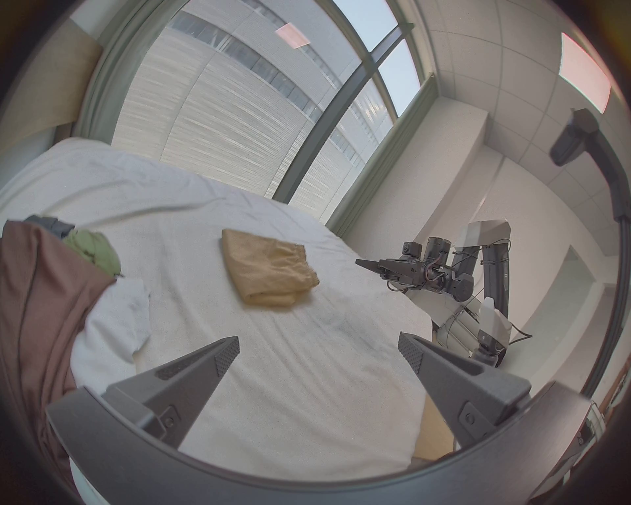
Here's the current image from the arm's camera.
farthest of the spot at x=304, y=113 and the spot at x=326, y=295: spot at x=304, y=113
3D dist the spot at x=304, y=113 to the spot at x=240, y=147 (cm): 58.8
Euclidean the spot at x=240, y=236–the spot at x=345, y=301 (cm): 39.7
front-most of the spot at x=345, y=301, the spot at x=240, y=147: spot at x=345, y=301
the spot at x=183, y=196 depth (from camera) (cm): 50.5
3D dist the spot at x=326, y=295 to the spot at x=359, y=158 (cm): 172.9
